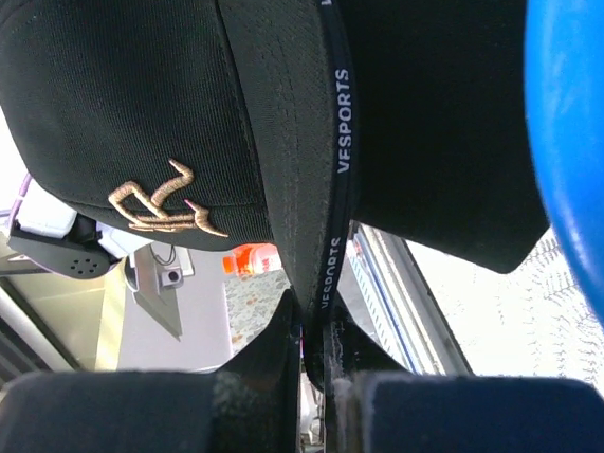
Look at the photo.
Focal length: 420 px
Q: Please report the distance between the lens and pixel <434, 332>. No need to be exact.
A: Approx. 38 cm.
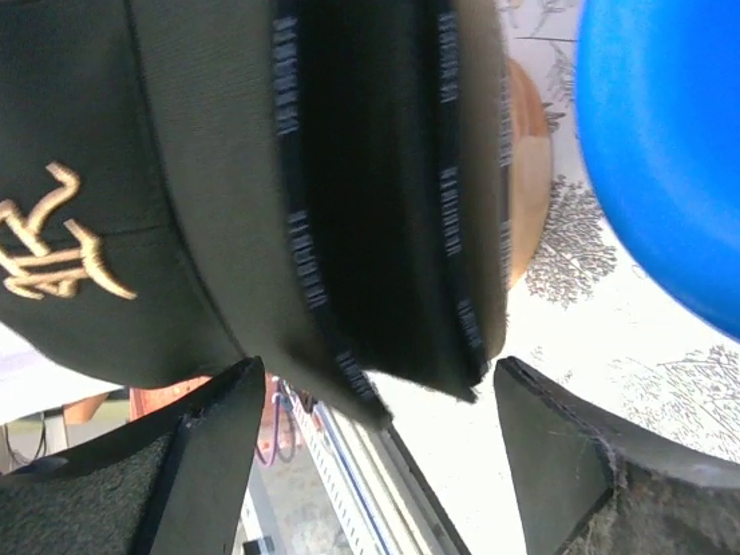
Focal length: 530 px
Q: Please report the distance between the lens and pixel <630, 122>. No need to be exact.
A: Approx. 8 cm.
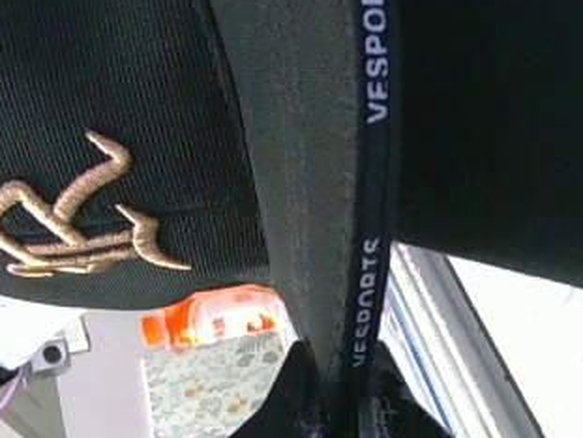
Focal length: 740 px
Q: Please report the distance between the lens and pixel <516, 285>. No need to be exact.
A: Approx. 35 cm.
